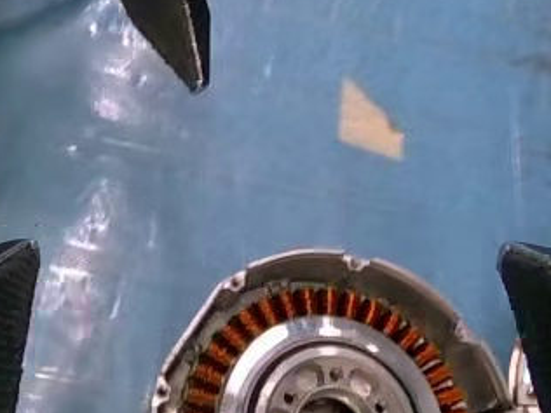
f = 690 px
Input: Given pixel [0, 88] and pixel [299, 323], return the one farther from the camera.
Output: pixel [0, 88]
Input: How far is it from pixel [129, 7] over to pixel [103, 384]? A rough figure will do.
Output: 4 inches
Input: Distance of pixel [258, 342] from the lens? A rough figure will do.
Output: 7 inches
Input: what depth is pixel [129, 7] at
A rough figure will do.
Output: 7 inches
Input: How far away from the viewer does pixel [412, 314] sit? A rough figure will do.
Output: 8 inches
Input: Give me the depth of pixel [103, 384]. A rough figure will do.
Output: 8 inches
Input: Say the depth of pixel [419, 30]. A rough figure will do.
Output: 12 inches
